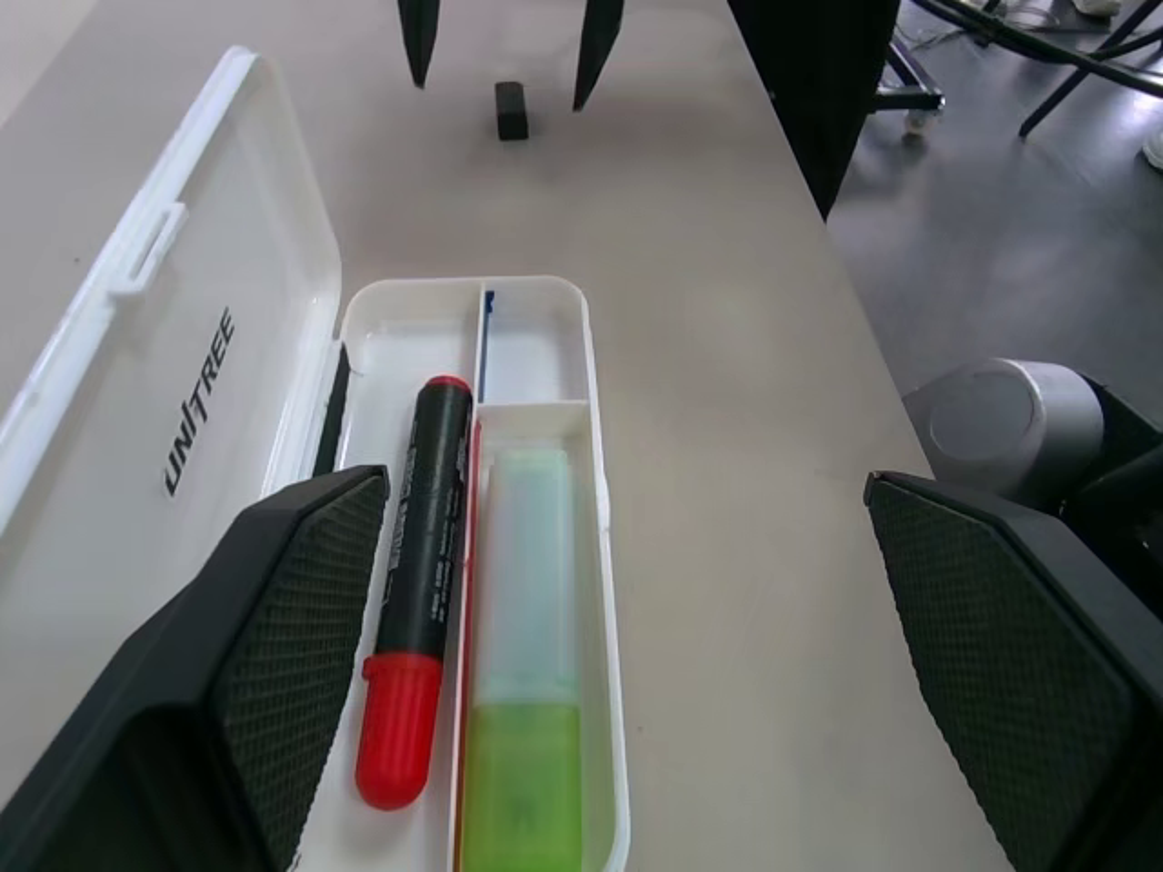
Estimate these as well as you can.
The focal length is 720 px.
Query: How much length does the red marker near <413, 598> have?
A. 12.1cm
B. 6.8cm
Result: A
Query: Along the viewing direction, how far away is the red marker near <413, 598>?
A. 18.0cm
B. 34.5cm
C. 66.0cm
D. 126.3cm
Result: A
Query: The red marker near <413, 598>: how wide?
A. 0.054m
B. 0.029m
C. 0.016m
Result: C
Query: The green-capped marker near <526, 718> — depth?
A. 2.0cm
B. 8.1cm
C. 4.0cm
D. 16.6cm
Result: D
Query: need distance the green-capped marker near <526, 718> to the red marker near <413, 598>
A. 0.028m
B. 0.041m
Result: B
